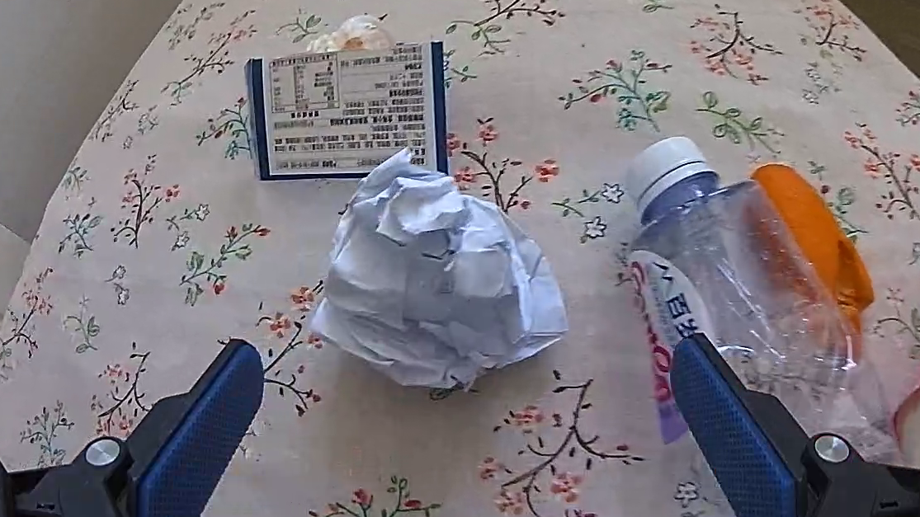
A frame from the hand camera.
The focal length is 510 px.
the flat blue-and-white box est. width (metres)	0.056
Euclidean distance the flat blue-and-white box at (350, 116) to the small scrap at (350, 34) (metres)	0.048
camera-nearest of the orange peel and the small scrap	orange peel
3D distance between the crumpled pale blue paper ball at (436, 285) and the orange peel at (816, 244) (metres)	0.142
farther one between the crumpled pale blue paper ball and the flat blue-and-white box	flat blue-and-white box
